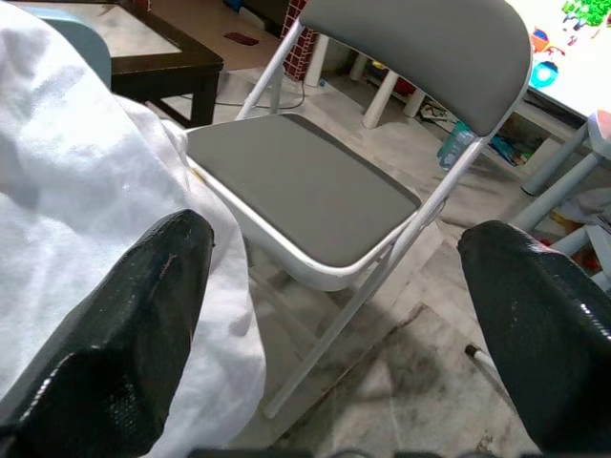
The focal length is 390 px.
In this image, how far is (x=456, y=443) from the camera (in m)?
0.866

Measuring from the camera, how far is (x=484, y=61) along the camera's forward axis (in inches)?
25.92

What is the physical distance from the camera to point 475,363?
3.416ft

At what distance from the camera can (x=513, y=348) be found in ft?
0.251

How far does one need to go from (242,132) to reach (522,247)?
28.65 inches

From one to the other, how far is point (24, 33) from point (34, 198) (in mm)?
65

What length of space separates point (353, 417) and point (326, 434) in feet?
0.247

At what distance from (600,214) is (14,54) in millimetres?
1583

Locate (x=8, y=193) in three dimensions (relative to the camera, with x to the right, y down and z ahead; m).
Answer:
(-0.107, -0.012, 0.137)

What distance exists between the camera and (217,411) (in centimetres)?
20.2

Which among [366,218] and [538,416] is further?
[366,218]

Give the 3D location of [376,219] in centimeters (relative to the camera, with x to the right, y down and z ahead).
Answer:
(12.8, -1.0, 68.7)

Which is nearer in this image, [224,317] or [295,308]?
[224,317]

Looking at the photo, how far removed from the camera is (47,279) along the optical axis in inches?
5.66

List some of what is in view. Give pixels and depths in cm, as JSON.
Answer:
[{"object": "grey folding chair", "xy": [305, 196], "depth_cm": 66.3}]

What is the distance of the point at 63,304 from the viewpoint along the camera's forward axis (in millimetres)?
146

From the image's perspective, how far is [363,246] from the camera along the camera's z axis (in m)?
0.616

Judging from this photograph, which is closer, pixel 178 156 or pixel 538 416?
pixel 538 416
